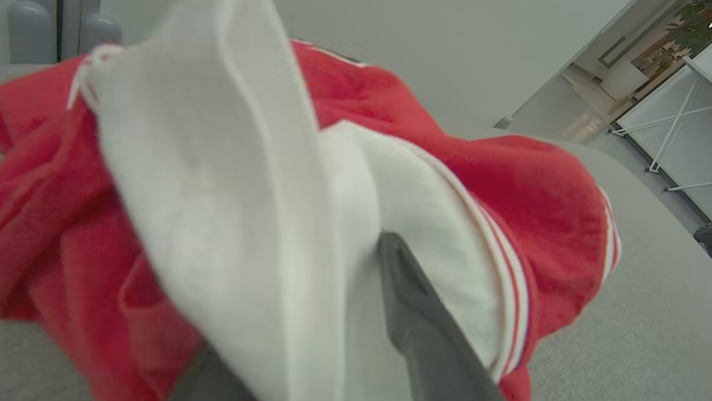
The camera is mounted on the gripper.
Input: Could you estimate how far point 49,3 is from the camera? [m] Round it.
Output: approx. 0.39 metres
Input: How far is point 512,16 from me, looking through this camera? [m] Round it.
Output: approx. 0.74 metres
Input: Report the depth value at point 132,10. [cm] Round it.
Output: approx. 44 centimetres
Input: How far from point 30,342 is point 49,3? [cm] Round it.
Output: approx. 45 centimetres
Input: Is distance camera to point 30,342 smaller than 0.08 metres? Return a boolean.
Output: false
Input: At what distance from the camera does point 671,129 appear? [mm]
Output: approx. 2856 millimetres
